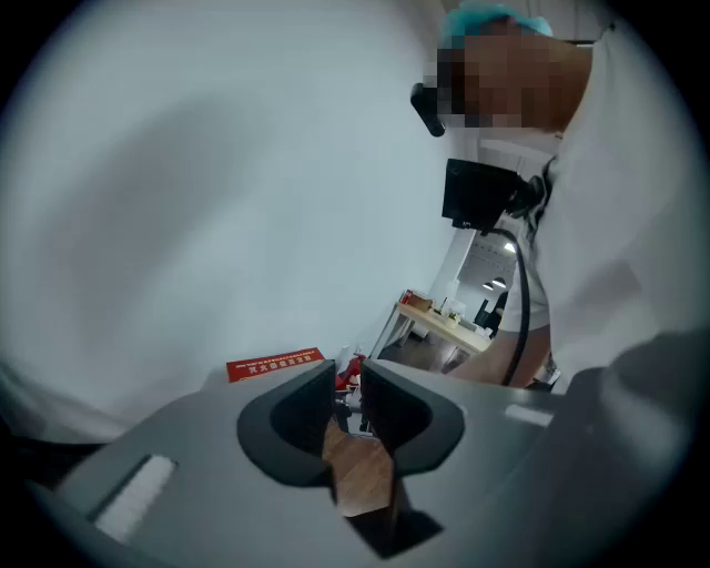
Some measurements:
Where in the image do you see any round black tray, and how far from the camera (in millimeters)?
I'd need a view that shows the round black tray, and this one doesn't.
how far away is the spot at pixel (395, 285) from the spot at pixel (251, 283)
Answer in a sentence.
The actual distance between the spot at pixel (251, 283) and the spot at pixel (395, 285) is close to 791 mm.
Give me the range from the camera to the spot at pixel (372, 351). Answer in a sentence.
The spot at pixel (372, 351) appears at a camera distance of 1185 mm.
